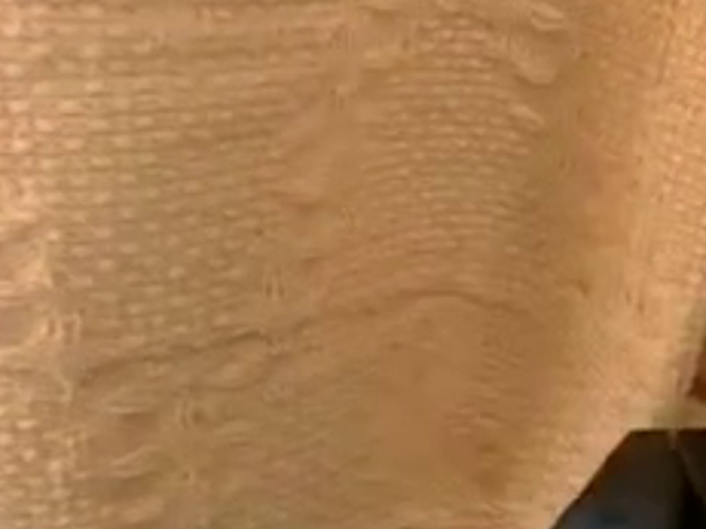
- depth check: point (649, 463) vs point (463, 454), which is farther
= point (463, 454)
- Report the depth value at point (65, 310). Measure in mm. A rough figure will do. Just the number.
= 102
- What's the distance from my viewpoint to point (655, 435) in mm? A rough figure will do. Just the number.
= 97
